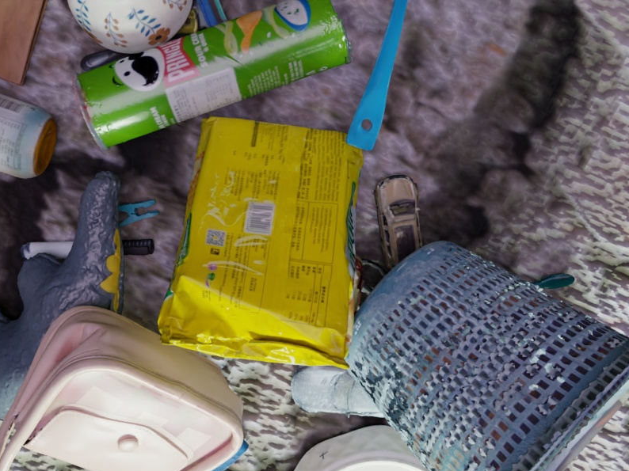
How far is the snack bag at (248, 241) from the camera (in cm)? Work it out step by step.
Edges: (259, 121), (259, 360)
Actual size ≈ 20.4 cm
Size in pixels = 360 - 121 = 239 px
Focal length ≈ 730 px
Distance = focal length × actual size / size in pixels = 730 × 20.4 / 239 = 62.3 cm
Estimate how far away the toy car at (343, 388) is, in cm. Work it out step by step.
Edges: (291, 393), (372, 400)
Actual size ≈ 8.4 cm
Size in pixels = √((372 - 291)² + (400 - 393)²) = 81 px
Distance = focal length × actual size / size in pixels = 730 × 8.4 / 81 = 75.7 cm
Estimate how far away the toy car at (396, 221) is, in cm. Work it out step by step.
Edges: (388, 176), (399, 262)
Actual size ≈ 8.4 cm
Size in pixels = √((399 - 388)² + (262 - 176)²) = 87 px
Distance = focal length × actual size / size in pixels = 730 × 8.4 / 87 = 70.5 cm
